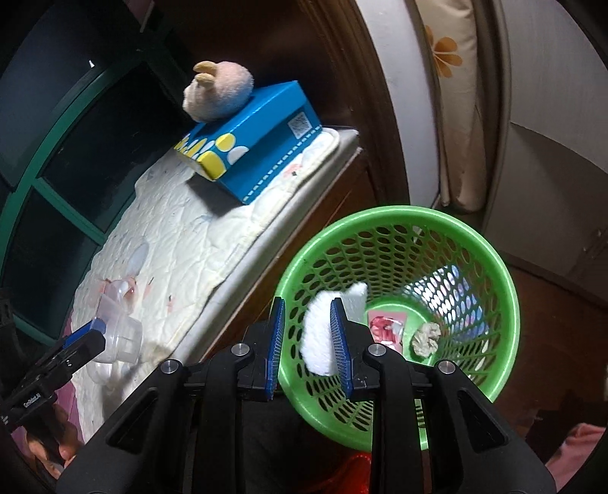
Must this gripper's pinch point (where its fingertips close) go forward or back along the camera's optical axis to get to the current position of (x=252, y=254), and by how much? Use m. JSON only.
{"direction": "forward", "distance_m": 0.116}

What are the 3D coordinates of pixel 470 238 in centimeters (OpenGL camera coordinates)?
(18.3, 0.7, -21.3)

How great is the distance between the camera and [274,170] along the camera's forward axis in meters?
0.281

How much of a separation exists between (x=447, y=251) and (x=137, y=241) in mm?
586

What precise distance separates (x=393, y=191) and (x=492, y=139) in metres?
0.483

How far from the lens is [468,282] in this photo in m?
0.243

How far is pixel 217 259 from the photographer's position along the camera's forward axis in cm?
25.5

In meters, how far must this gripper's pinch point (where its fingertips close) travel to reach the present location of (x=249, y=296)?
0.148

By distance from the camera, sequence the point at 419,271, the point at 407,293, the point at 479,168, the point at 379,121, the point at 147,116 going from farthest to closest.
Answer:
1. the point at 147,116
2. the point at 479,168
3. the point at 407,293
4. the point at 419,271
5. the point at 379,121

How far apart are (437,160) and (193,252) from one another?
2.339 ft

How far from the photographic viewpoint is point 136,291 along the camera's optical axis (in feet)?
1.052

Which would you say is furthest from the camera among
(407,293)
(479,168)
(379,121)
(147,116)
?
(147,116)

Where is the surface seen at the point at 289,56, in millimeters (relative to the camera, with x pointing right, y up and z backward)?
(-21, 240, -225)

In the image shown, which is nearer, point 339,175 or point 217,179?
point 217,179

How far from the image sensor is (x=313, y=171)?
26.1cm

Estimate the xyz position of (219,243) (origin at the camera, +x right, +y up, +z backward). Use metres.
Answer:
(-0.103, 0.002, -0.268)

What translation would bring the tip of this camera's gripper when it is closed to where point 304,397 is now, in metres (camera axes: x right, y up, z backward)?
(-0.003, -0.110, -0.062)

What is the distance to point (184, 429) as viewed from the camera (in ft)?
0.158

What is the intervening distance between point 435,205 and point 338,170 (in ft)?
1.893

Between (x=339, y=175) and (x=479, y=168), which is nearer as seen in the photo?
(x=339, y=175)

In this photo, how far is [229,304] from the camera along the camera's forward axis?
0.786 feet

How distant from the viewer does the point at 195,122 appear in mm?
760

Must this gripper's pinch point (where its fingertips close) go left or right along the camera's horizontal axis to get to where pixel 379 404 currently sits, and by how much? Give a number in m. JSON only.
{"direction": "right", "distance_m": 0.020}

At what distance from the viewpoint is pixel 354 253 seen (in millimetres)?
311

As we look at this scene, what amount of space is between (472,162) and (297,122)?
58.6 cm

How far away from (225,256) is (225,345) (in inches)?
4.36

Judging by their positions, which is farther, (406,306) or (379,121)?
(406,306)
